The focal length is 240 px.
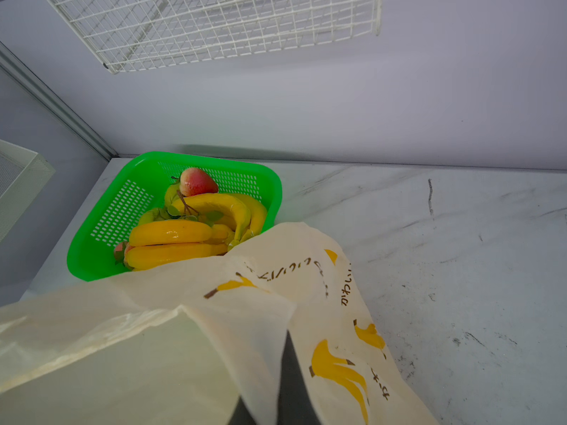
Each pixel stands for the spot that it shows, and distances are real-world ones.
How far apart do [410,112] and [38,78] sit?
80.3 centimetres

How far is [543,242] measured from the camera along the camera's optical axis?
36.8 cm

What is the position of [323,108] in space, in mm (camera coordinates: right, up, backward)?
(70, 174, -425)

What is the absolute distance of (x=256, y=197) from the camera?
1.545 feet

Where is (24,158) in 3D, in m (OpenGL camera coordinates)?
(-0.531, 0.103, -0.456)

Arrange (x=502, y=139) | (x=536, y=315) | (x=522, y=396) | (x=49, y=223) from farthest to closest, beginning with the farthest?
(x=49, y=223) > (x=502, y=139) > (x=536, y=315) > (x=522, y=396)

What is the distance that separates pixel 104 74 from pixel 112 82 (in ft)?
0.06

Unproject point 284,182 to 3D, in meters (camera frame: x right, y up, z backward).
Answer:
(0.000, 0.061, -0.512)

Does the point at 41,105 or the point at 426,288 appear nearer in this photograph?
the point at 426,288

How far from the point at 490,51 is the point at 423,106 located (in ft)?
0.30

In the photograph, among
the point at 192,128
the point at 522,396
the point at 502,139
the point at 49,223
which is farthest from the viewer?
the point at 49,223

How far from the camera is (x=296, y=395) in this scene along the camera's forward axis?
0.06m

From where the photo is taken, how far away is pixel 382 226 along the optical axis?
1.399ft

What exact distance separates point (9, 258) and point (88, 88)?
1.357 ft

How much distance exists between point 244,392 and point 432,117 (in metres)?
0.46

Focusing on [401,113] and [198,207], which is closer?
[401,113]

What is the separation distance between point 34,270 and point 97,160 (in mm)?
312

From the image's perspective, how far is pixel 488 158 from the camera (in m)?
0.44

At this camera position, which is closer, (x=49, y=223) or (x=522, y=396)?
(x=522, y=396)

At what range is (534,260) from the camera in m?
0.36

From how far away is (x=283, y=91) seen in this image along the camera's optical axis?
0.41 m

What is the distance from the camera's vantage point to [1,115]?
48.4 centimetres

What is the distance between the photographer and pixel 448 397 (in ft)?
1.02
